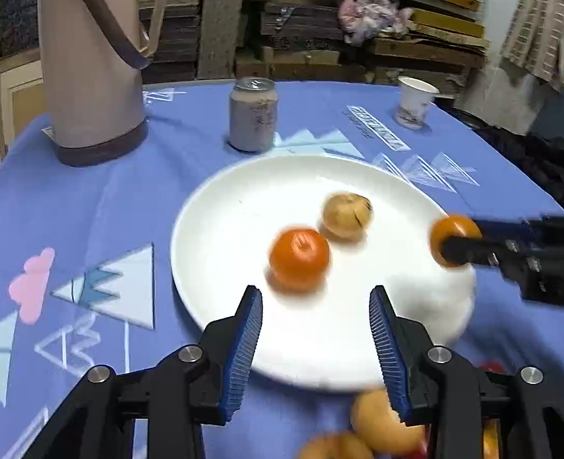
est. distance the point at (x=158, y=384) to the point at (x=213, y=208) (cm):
23
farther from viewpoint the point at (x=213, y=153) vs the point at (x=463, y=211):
point at (x=213, y=153)
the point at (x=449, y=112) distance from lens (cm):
155
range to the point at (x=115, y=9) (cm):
28
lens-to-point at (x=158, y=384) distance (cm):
7
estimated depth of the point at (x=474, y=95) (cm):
150
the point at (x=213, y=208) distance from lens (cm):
29
